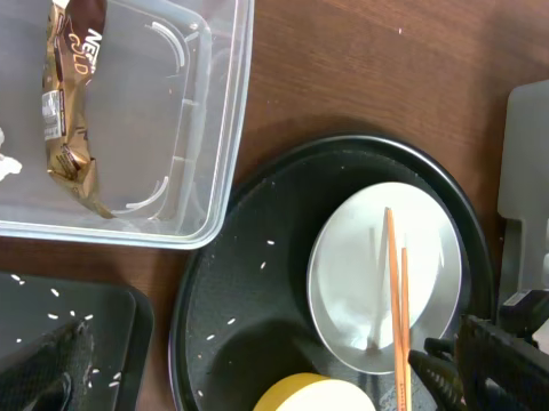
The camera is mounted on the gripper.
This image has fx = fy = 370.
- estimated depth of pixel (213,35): 29.9cm
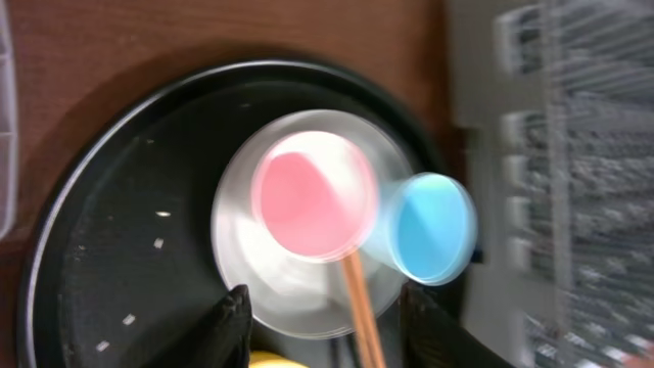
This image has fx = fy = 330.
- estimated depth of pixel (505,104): 32.1cm
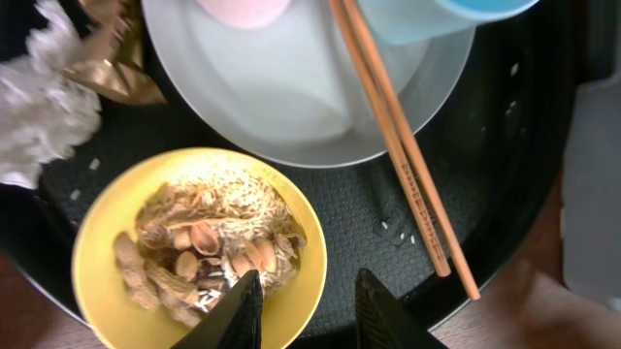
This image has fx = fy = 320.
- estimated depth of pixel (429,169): 21.8cm
